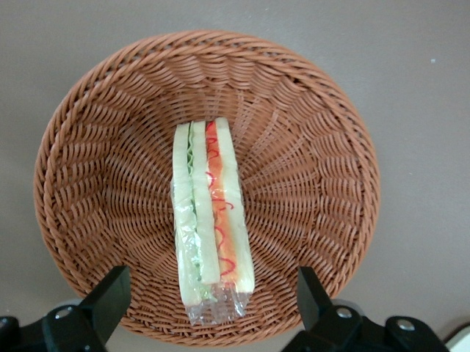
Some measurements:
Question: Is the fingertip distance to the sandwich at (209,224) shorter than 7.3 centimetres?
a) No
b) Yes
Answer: b

